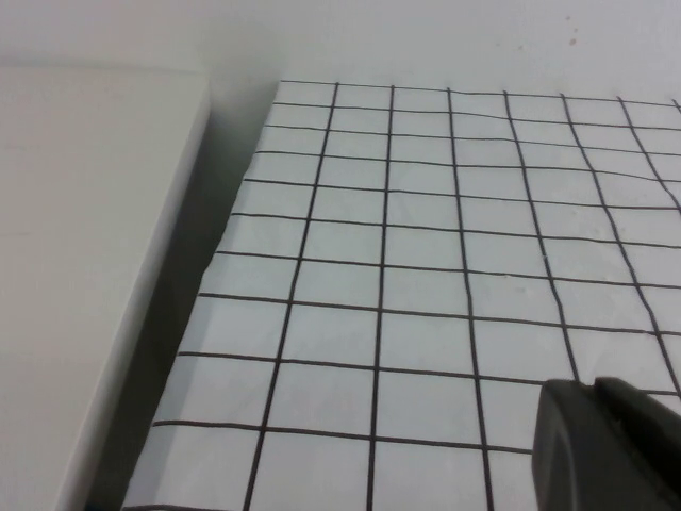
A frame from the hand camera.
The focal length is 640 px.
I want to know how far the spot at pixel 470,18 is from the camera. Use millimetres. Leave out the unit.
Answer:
536
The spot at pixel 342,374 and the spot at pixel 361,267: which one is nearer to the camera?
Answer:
spot at pixel 342,374
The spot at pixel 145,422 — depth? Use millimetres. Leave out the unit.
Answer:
346
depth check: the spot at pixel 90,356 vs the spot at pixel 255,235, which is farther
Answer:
spot at pixel 255,235
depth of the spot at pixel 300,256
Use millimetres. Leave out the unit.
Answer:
395
